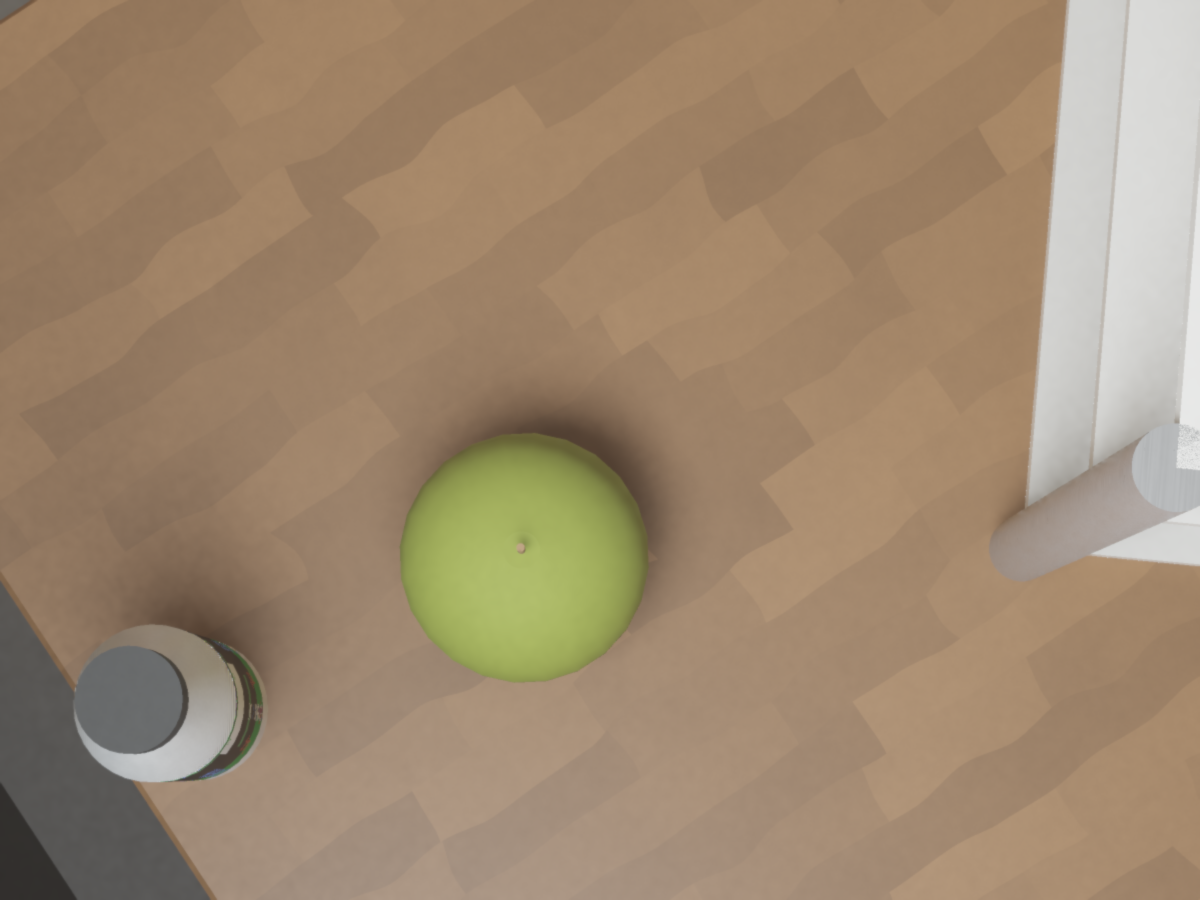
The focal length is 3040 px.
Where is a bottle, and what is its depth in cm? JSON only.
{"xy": [169, 705], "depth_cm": 84.4}
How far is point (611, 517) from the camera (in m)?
0.932
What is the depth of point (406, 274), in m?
1.001
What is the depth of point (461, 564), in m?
0.923
